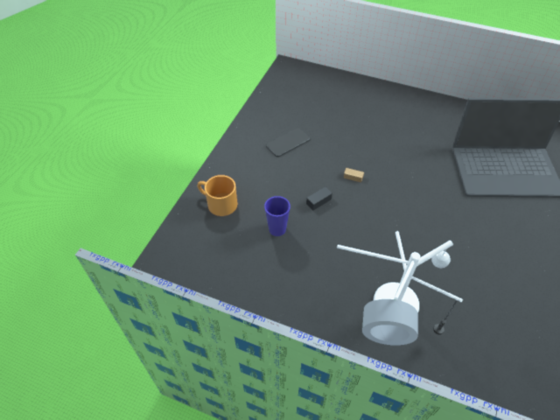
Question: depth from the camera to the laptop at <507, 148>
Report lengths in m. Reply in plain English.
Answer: That's 1.57 m.

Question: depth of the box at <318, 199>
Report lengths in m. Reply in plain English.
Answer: That's 1.41 m.

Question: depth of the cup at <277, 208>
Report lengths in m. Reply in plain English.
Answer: That's 1.35 m.

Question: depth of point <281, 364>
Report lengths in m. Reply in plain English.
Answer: That's 1.09 m.

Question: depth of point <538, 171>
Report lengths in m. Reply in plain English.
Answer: That's 1.51 m.

